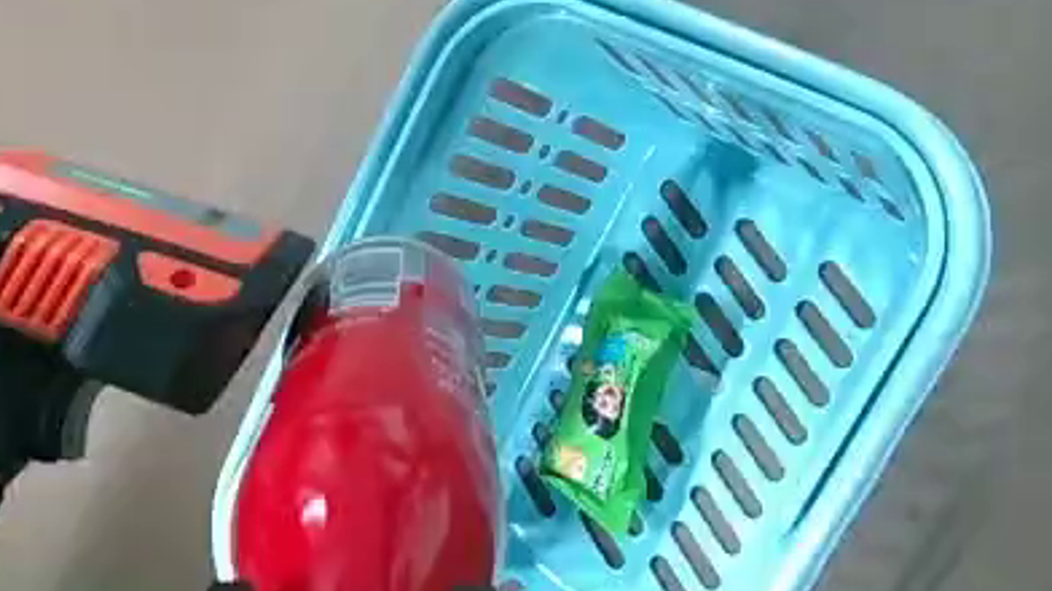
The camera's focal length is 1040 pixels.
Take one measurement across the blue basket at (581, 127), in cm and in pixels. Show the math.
Actual size ≈ 23.2 cm
Opposite edges: (353, 184), (870, 486)
Apparent size = √((870 − 353)² + (486 − 184)²) = 599 px
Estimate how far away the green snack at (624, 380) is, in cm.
53.6
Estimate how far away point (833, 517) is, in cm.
33.0
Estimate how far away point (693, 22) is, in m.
0.369
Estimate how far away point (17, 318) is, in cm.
24.3
